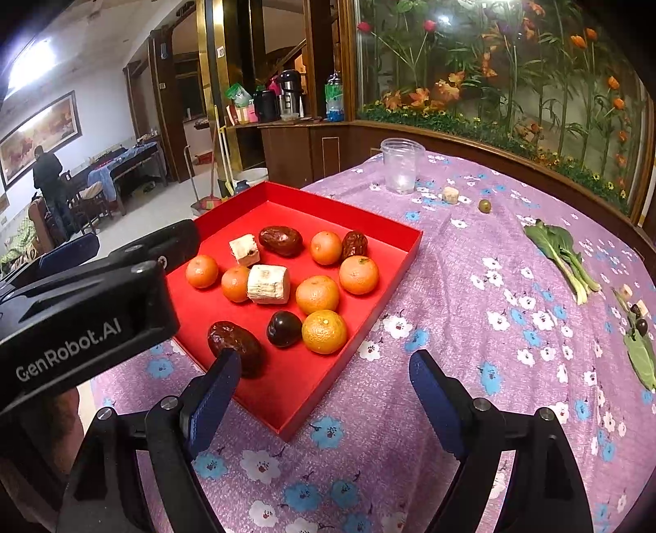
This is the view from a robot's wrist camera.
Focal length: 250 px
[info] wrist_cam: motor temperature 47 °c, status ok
Which is closer to where the photo was taken from, the point at column 349, row 145 or the table at column 492, row 348? Reply in plain English.
Answer:
The table at column 492, row 348 is closer.
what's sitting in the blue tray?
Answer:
the tray is red, holding small orange fruits, dark brown fruits and pale chunks
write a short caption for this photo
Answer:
a red tray of fruit on a flowery purple tablecloth.
How far is the small pale chunk at column 450, row 194 from me, looking through this camera in millimeters? Reply in plain English.
Answer:
About 368 mm.
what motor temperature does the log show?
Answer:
47 °c
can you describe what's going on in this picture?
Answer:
a gripper reaches over a table with a purple floral cloth, where a red tray holds small orange fruits, dark fruits and pale chunks, with a room and a person in the background.
